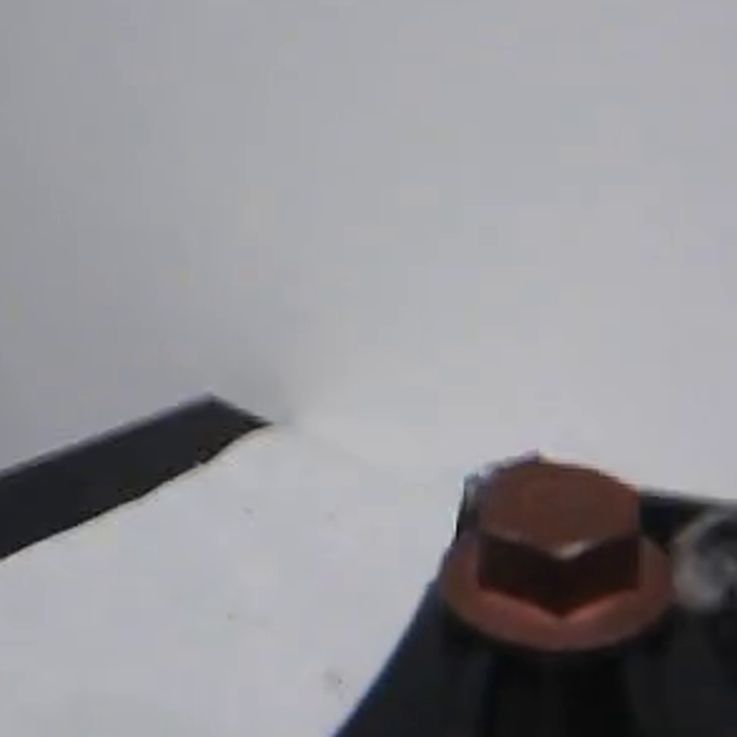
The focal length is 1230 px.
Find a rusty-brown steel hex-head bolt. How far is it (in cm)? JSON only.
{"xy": [555, 572], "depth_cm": 10.2}
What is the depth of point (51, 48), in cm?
83.8
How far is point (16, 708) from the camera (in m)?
0.573
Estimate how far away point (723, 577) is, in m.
0.179
